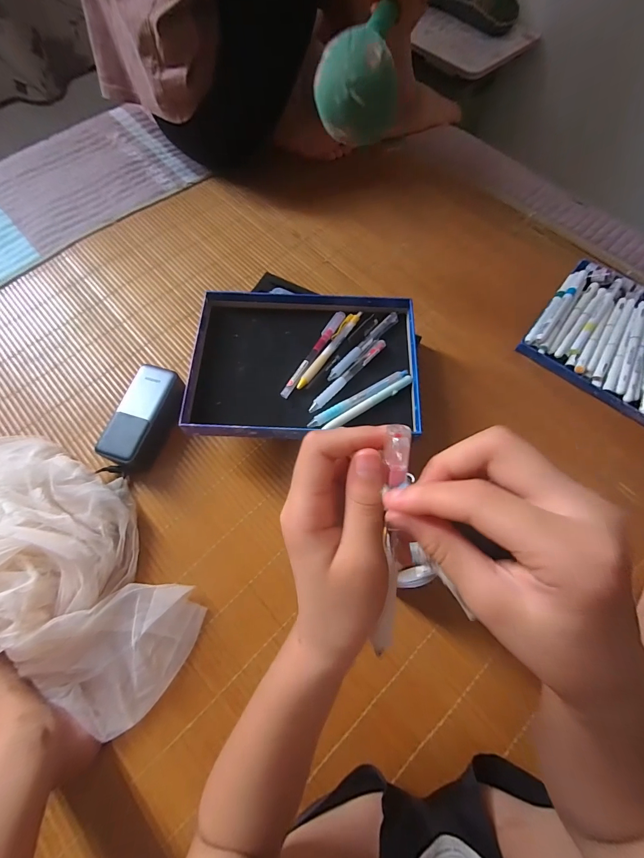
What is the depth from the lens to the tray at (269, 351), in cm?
44.4
